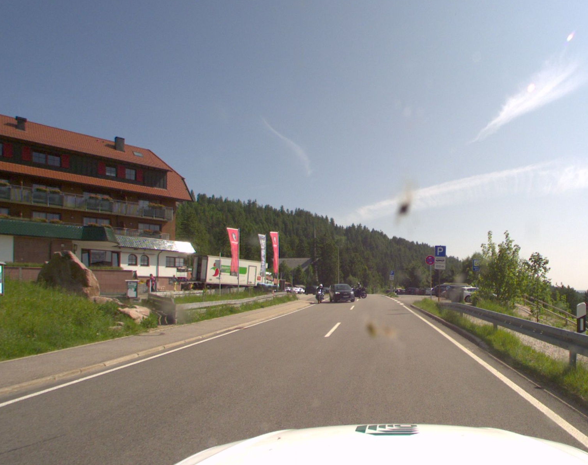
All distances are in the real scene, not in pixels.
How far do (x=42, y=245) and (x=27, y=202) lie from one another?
6463mm

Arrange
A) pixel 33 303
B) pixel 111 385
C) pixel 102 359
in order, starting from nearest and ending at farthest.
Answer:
pixel 111 385 < pixel 102 359 < pixel 33 303

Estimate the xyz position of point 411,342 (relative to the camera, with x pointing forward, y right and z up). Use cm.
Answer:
(907, 303, -277)

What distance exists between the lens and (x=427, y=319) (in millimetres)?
14379

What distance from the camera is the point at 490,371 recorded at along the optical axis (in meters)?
5.50

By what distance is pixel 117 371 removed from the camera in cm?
753

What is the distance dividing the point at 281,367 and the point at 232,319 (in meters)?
10.6

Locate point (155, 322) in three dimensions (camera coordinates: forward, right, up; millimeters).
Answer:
(14651, -4729, -3235)

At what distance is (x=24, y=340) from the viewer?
9.74m

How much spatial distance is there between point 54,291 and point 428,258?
59.6 ft

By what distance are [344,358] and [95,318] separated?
8.23 meters

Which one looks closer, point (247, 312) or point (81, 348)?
point (81, 348)

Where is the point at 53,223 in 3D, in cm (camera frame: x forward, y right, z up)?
(4247, -2186, 45)

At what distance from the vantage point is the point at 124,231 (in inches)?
1868

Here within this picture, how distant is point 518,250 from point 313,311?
12935 millimetres

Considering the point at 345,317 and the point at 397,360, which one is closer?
the point at 397,360

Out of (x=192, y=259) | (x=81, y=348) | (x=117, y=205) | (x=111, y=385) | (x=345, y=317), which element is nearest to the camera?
(x=111, y=385)

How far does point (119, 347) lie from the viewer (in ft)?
33.2

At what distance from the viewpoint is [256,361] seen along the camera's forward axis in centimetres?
767

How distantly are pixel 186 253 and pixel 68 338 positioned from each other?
39809 millimetres

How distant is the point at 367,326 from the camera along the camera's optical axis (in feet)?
41.6

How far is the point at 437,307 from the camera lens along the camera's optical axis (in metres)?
16.7

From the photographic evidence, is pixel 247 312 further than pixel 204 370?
Yes
